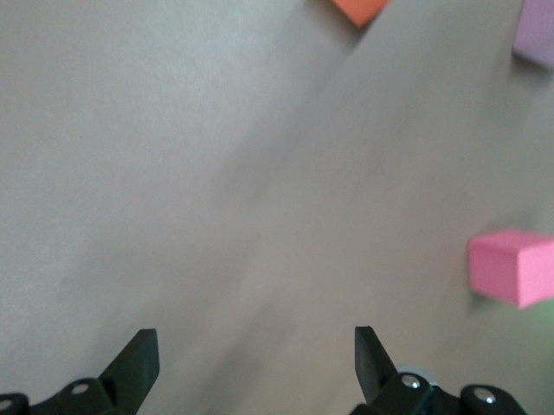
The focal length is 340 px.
**Question:** Depth reading at the point at column 101, row 188, in m? No need to be exact.
**Answer:** 0.26

**Question:** How much distance separates the camera from the point at column 379, row 319, in m? No need to be exact.
**Answer:** 0.35

**Question:** Based on this photo, what's the distance between the point at column 310, row 330 and the point at column 101, row 188, in m? No need to be exact.
**Answer:** 0.23

**Question:** How far do you reckon the point at column 235, row 115 is from the point at column 480, row 26, in m? No need to be exact.
**Answer:** 0.28

**Question:** Depth reading at the point at column 494, row 145, in m? No need to be exact.
**Answer:** 0.37

**Question:** camera to the point at column 310, row 330 distance pls
Use m. No need to be exact.
**Answer:** 0.33

